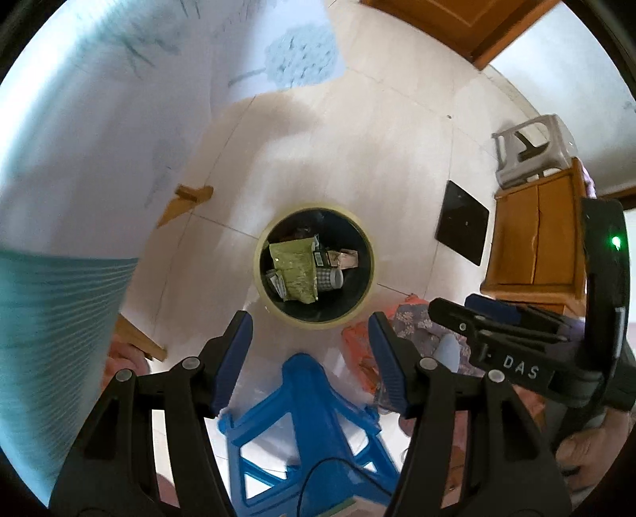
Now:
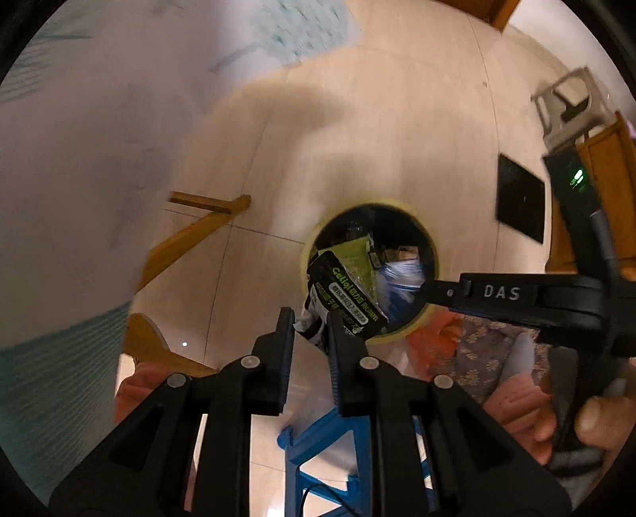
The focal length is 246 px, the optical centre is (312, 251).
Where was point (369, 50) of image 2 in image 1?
[348, 69]
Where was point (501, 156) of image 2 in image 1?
[450, 183]
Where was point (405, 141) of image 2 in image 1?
[362, 158]
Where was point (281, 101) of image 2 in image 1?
[256, 103]
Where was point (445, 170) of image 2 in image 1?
[393, 189]
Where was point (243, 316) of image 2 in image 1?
[192, 299]
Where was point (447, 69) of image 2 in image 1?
[417, 98]
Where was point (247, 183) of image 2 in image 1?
[212, 176]
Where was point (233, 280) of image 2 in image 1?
[187, 265]
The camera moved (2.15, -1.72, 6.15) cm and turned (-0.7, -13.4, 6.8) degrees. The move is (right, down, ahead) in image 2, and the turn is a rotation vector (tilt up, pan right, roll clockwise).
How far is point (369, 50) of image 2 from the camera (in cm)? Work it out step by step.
Match in image 1: (348, 69)
Lens distortion: too large to triangulate
Depth ≈ 71.0 cm
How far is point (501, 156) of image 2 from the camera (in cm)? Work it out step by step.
Match in image 1: (450, 183)
Lens distortion: too large to triangulate
Depth ≈ 63.8 cm
